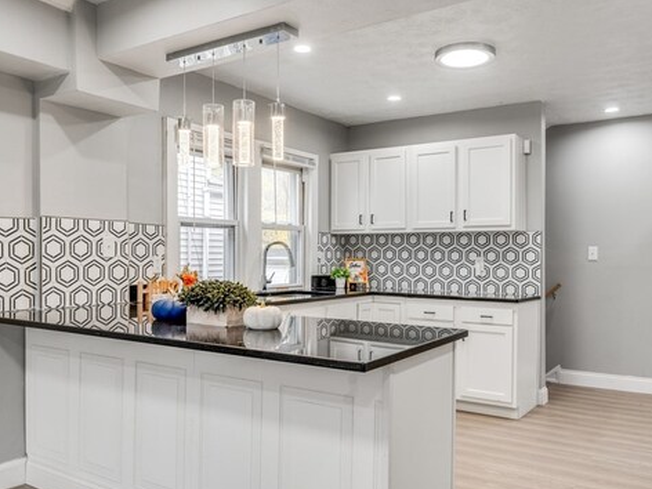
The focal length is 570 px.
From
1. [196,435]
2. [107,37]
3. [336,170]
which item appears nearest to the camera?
[196,435]

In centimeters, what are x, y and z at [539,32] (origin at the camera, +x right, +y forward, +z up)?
(124, 334, 123)

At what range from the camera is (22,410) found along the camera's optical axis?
10.0 feet

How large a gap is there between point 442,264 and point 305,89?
6.75ft

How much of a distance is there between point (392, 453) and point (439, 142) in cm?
354

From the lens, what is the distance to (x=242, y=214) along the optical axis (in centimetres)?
456

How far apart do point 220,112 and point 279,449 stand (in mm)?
1452

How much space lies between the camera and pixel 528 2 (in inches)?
116

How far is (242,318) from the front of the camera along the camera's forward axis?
247cm

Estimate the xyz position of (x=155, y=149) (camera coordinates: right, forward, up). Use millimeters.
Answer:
(-1127, 3797, 625)

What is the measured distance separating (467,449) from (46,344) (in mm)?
2588

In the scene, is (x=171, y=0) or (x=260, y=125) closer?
(x=171, y=0)

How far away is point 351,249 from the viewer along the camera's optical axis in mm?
5830

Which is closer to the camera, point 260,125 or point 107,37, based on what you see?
point 107,37

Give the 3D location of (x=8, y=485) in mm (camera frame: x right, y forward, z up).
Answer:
(-1638, 2961, -1246)

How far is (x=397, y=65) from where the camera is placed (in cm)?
393

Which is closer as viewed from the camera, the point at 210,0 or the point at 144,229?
the point at 210,0

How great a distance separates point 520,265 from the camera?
16.2ft

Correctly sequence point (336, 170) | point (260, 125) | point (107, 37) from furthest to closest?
point (336, 170), point (260, 125), point (107, 37)

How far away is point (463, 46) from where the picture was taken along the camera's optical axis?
11.5 ft

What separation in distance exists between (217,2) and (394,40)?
4.54ft

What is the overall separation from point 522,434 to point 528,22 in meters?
2.70

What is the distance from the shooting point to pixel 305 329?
7.79 ft
